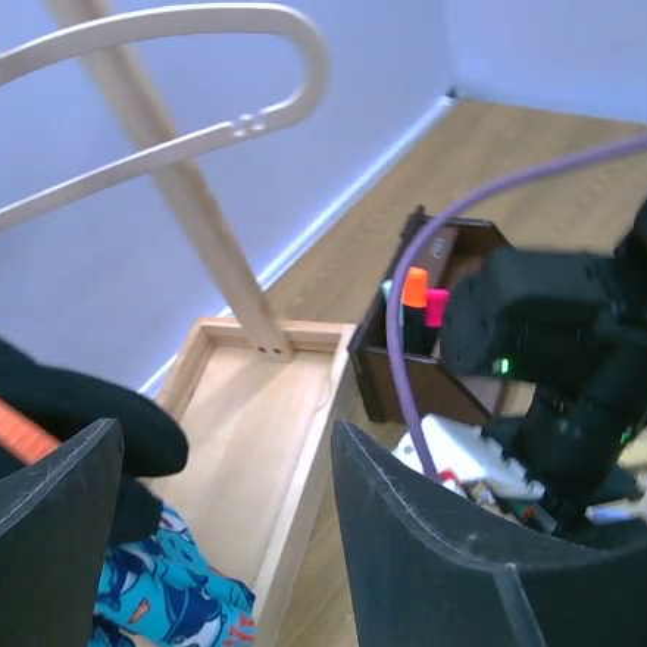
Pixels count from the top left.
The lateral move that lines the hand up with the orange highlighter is 16.9 cm right.
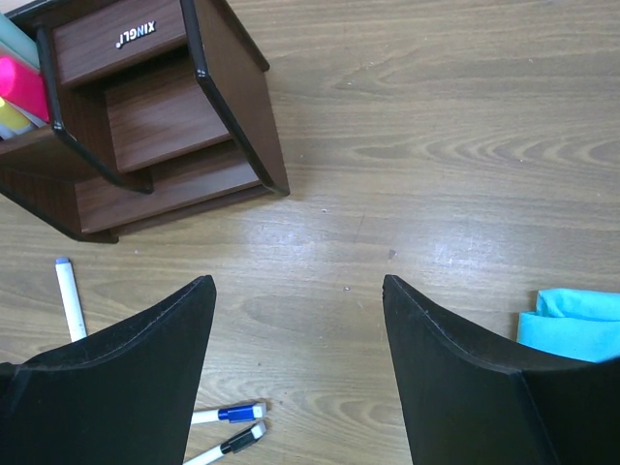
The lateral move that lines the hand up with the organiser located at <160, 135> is 10.1 cm left.
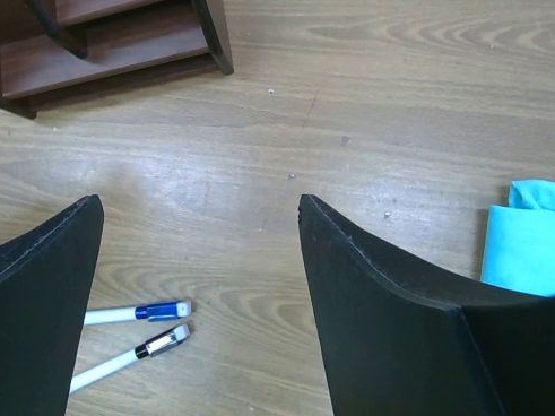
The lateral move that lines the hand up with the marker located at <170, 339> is 2.6 cm left.
